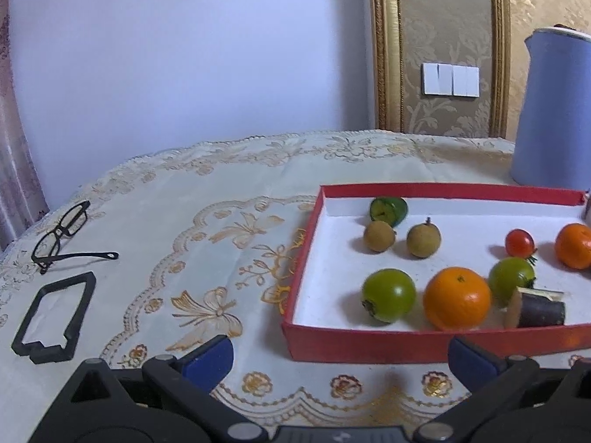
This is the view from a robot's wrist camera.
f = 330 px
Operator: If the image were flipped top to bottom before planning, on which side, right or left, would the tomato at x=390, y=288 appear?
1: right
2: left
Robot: 1
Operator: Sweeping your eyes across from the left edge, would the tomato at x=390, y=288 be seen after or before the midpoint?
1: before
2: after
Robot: 2
